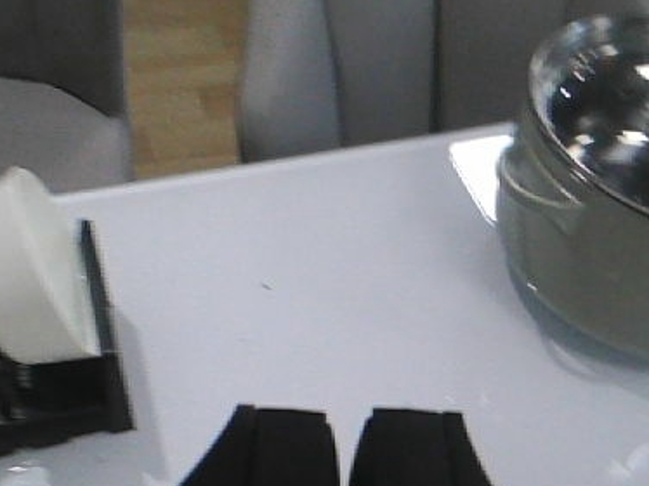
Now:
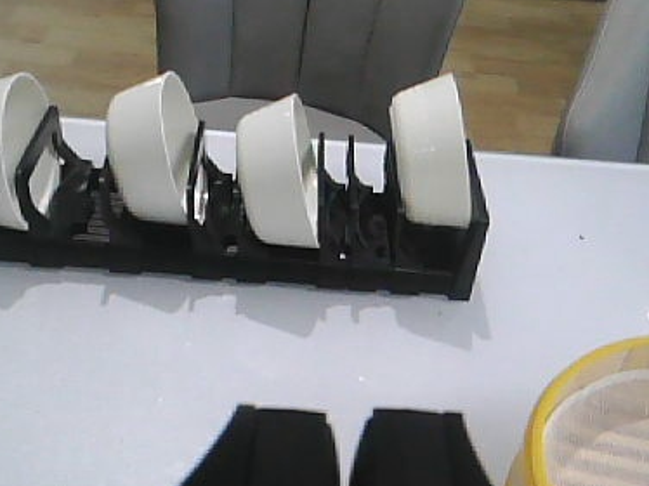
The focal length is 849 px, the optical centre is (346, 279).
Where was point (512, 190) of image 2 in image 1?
[184, 234]
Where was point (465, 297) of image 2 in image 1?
[130, 427]
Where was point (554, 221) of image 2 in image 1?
[235, 268]
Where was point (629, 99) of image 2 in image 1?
[310, 65]
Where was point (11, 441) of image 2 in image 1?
out of view
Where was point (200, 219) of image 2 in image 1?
out of view
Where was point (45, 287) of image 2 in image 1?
out of view
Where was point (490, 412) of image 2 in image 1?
out of view
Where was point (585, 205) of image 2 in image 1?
[270, 234]
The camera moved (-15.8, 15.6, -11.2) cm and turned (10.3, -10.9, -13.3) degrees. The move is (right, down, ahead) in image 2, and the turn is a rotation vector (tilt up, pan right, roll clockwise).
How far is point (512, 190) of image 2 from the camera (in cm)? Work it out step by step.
Same point in image 1: (184, 234)
Lens distortion: small
Without the rotation = (184, 234) rotated by (-10.3, 10.9, 13.3) degrees = (343, 369)
Disparity in y = 369 - 190 = 179 px
Pixels from centre = 369 - 279 = 90 px
Depth = (focal length * move down - pixels from centre * move ahead) / disparity = (849 * 15.6 - 90 * (-11.2)) / 179 = (13244.4 - (-1008)) / 179 = 14252.4 / 179 = 79.6 cm
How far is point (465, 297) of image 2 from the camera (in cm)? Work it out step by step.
Same point in image 1: (130, 427)
Lens distortion: small
Without the rotation = (130, 427) rotated by (-10.3, 10.9, 13.3) degrees = (243, 545)
Disparity in y = 545 - 297 = 248 px
Pixels from centre = 545 - 279 = 266 px
Depth = (focal length * move down - pixels from centre * move ahead) / disparity = (849 * 15.6 - 266 * (-11.2)) / 248 = (13244.4 - (-2979.2)) / 248 = 16223.6 / 248 = 65.4 cm
